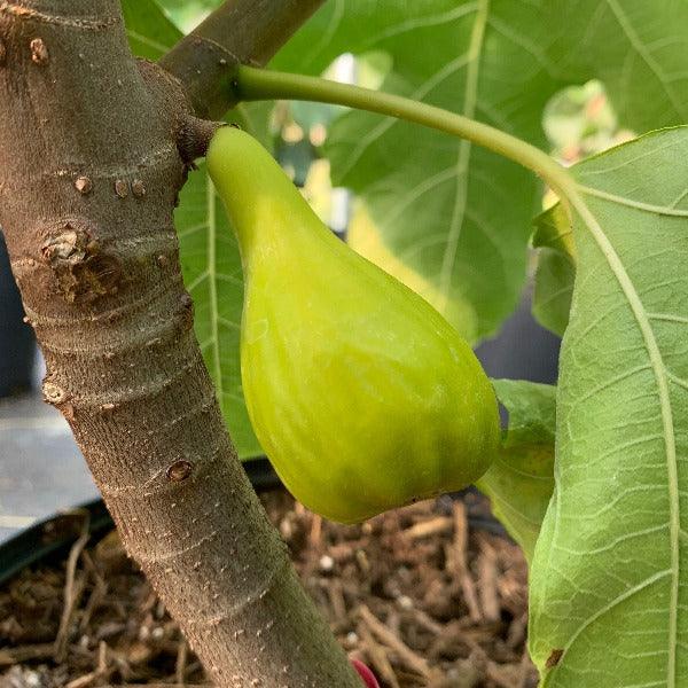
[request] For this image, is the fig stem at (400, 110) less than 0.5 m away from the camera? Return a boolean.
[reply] true
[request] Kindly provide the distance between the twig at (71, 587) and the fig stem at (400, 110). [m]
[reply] 0.192 m
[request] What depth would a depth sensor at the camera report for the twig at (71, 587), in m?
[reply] 0.357 m
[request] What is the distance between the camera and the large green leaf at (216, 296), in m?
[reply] 0.288 m
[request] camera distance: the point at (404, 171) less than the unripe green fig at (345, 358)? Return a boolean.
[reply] false
